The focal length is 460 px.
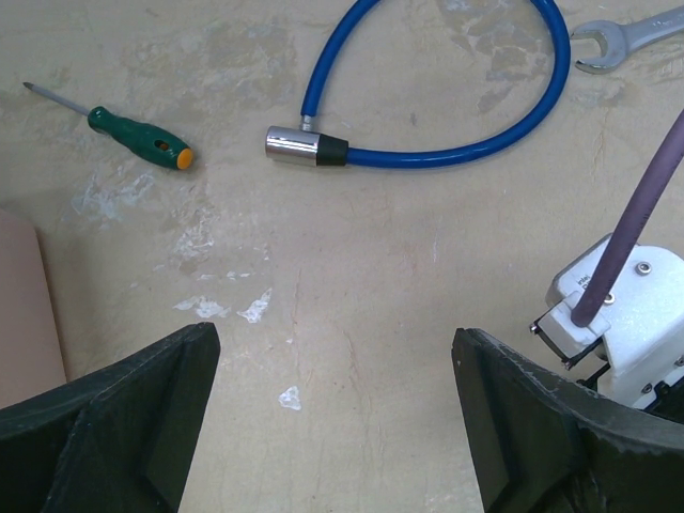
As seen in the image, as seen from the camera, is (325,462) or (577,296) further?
(325,462)

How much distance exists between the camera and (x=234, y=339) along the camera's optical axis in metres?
0.345

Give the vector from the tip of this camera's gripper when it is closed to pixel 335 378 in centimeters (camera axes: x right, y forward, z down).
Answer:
(-0.2, 18.8, 6.4)

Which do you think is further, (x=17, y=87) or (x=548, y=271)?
(x=17, y=87)

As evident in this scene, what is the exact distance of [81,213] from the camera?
1.205 ft

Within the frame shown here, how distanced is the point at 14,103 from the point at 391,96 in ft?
1.019

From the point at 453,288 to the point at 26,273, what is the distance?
1.004 feet

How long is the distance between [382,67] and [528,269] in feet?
0.651

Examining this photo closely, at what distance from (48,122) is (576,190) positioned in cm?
42.7

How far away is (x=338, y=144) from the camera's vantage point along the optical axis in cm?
34.1

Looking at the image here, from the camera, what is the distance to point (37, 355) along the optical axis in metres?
0.311

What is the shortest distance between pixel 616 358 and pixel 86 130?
1.315ft

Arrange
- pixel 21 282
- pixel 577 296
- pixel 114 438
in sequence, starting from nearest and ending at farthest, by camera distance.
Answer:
pixel 114 438 → pixel 577 296 → pixel 21 282

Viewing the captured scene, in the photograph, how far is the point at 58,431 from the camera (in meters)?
0.071

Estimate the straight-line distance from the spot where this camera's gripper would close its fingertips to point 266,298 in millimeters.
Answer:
207

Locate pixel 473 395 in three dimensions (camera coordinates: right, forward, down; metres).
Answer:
(0.036, 0.122, 0.038)

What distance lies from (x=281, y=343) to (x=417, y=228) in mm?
134

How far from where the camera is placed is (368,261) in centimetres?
34.8

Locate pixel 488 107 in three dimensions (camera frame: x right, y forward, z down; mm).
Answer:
(118, 362, -119)

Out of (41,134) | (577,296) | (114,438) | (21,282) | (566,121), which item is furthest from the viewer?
(41,134)

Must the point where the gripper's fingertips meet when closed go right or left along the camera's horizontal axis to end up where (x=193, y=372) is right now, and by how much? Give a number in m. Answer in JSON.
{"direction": "left", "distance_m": 0.039}

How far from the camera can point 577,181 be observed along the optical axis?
349mm

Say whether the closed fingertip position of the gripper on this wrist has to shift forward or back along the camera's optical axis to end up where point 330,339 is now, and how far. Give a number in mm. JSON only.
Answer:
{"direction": "forward", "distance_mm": 193}

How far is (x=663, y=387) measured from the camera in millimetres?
199

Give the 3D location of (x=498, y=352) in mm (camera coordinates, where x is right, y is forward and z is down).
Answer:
(39, 111, 24)

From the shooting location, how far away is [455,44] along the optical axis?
0.372 m

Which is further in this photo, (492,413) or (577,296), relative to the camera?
(577,296)
